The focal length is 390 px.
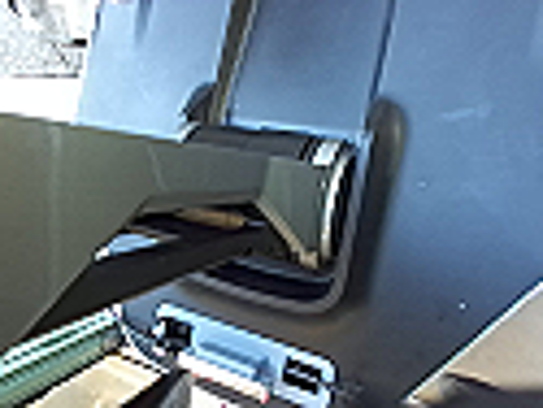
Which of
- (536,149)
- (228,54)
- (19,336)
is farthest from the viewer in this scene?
(228,54)

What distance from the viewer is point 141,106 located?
0.526 meters

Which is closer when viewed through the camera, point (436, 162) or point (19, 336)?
point (19, 336)

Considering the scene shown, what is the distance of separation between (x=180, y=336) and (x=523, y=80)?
47.2 cm

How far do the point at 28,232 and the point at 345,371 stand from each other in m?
0.366

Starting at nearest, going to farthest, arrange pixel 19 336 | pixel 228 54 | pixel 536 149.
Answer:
pixel 19 336 → pixel 536 149 → pixel 228 54

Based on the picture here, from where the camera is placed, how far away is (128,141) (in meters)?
0.153

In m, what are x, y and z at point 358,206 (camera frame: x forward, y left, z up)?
(0.379, -0.083, -0.002)

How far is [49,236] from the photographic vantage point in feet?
0.424

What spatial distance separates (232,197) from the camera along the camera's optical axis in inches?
9.30

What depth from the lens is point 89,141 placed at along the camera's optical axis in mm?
138

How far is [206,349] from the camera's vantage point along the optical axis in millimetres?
484

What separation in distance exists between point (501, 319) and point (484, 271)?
43 millimetres

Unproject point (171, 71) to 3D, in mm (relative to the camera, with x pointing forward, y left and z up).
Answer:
(507, 130, 173)

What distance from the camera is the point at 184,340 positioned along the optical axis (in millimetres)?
504

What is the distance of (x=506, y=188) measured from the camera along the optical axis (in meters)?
0.363

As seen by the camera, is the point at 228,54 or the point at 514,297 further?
the point at 228,54

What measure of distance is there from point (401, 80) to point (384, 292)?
0.211 meters

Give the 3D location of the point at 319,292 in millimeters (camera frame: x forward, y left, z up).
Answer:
(392, -47, -89)

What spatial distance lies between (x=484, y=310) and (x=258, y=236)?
0.756 feet

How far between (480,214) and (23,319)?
0.366m

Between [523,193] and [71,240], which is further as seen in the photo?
[523,193]

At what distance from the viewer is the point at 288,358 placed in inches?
17.18
